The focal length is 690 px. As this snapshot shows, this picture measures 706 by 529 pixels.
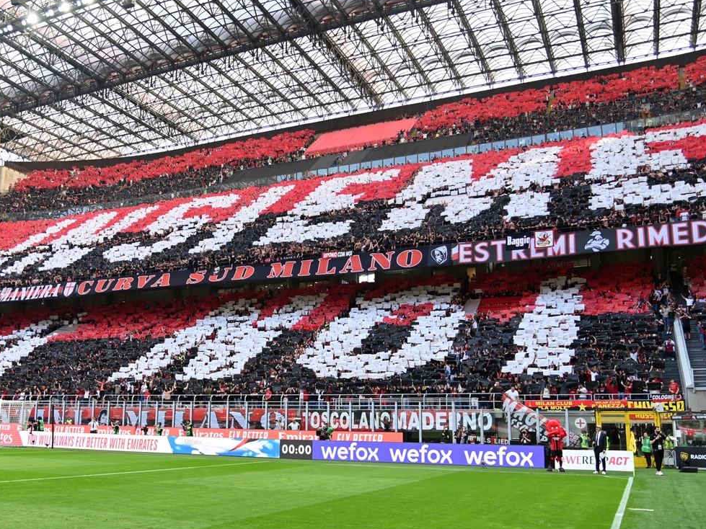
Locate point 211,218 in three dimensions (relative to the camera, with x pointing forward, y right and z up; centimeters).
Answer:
(5541, -1138, 368)

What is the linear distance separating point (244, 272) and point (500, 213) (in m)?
16.6

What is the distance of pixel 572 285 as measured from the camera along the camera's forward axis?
39.2m

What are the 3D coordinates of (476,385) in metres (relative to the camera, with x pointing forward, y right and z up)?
(31.20, 5.49, -5.42)

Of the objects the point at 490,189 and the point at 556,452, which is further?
the point at 490,189

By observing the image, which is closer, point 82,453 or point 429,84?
point 82,453

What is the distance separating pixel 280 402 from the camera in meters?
33.6

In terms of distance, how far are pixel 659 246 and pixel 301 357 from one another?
19.3 metres

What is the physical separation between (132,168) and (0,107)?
1339 cm

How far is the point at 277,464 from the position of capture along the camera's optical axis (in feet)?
80.6

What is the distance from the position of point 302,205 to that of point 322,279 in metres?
8.04

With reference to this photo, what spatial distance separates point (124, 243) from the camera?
55.0 metres

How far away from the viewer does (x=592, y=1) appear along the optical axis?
4678 centimetres

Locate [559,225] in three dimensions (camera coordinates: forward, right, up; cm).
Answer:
(3883, 1142, 217)

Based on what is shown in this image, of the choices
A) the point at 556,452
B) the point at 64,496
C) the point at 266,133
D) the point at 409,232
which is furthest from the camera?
the point at 266,133

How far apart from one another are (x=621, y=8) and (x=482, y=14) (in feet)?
30.5

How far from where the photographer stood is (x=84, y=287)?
159 feet

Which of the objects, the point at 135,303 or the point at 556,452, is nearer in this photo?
the point at 556,452

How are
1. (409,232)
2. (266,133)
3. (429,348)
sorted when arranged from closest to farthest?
(429,348) < (409,232) < (266,133)

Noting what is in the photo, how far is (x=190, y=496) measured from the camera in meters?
14.2

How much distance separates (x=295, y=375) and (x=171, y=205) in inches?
1146

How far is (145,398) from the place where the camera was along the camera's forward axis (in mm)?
36622

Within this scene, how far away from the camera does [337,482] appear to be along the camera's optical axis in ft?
59.0
